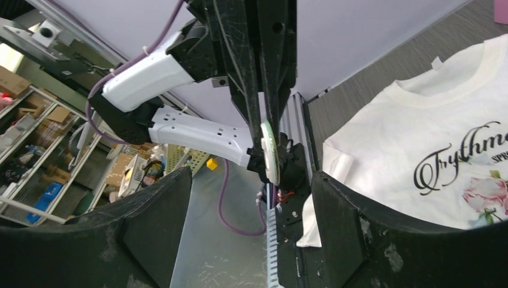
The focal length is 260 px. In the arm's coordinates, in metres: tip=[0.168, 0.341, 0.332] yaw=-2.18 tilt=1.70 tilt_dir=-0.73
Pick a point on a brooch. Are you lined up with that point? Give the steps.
Brooch: at (271, 152)
Spot straight below the gripper: below the picture
Error right in the picture ≈ 0.013 m
Error up in the picture ≈ 0.011 m
Picture right, in the arm's axes = (cos(yaw), sin(yaw)) = (cos(-2.18), sin(-2.18)) = (-0.572, -0.820)
Picture up, in the arm's axes = (-sin(yaw), cos(yaw)) = (0.820, -0.572)
Move = error right · picture right + error up · picture up = 0.013 · (-0.572, -0.820) + 0.011 · (0.820, -0.572) = (0.002, -0.017) m
Target = tip + move = (0.168, 0.341) + (0.002, -0.017) = (0.170, 0.324) m
Distance to move = √(0.002² + (-0.017)²) = 0.017 m
Lined up (within 0.02 m)? 0.017 < 0.02, so yes
